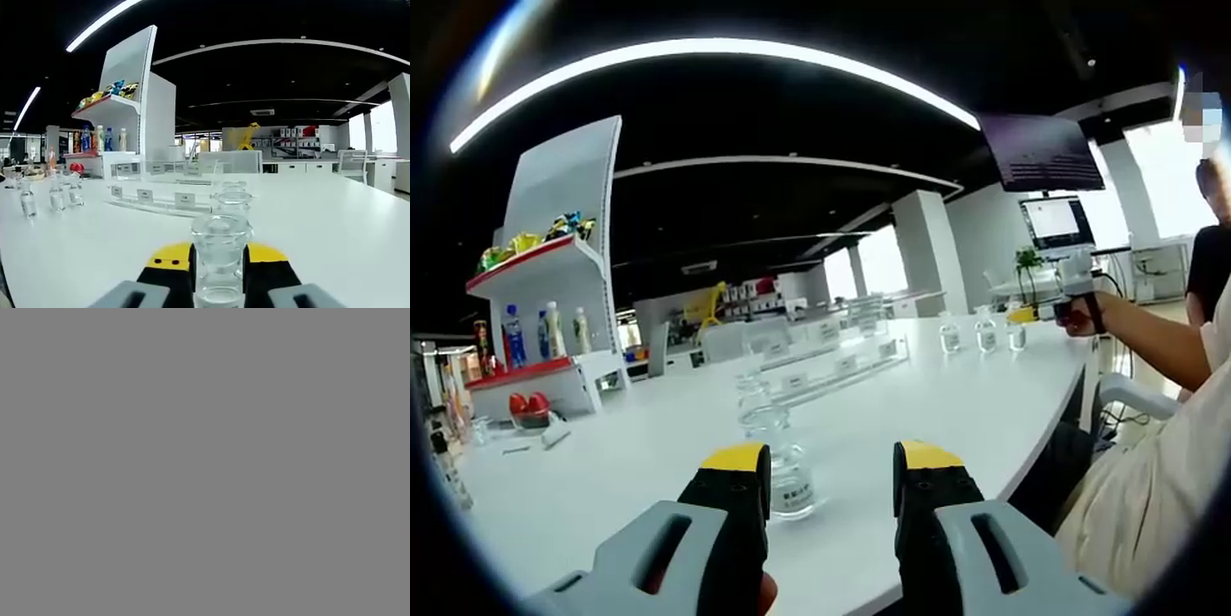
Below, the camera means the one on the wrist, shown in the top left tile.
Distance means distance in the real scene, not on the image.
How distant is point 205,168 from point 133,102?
101.1 cm

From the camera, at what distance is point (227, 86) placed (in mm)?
4340

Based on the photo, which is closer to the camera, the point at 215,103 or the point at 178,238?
the point at 178,238

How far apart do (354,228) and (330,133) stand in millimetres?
6068

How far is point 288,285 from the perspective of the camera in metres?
0.053

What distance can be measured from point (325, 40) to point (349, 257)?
124.21 inches

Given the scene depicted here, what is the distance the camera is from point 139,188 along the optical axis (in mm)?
432

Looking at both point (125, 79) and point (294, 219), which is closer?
point (294, 219)

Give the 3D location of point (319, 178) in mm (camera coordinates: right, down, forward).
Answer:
(572, 121, 737)

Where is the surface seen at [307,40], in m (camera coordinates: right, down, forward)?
(1.572, -1.838, 2.014)

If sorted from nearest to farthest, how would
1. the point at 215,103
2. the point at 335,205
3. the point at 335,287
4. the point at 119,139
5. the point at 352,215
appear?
the point at 335,287
the point at 352,215
the point at 335,205
the point at 119,139
the point at 215,103

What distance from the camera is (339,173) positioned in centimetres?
188.9

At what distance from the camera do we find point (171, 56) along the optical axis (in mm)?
2939

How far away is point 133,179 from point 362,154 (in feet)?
8.656

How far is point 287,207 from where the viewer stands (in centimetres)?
37.8

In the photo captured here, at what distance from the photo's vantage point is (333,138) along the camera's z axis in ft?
15.496

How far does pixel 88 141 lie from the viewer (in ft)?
3.588

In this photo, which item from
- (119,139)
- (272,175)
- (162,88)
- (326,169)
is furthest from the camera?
(162,88)

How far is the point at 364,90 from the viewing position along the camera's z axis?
3.008 meters

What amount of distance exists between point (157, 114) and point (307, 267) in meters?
3.529

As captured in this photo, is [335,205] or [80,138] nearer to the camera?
[335,205]

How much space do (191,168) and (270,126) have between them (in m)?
5.545

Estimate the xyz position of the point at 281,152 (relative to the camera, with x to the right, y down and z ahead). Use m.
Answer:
(2.451, -0.051, 5.259)
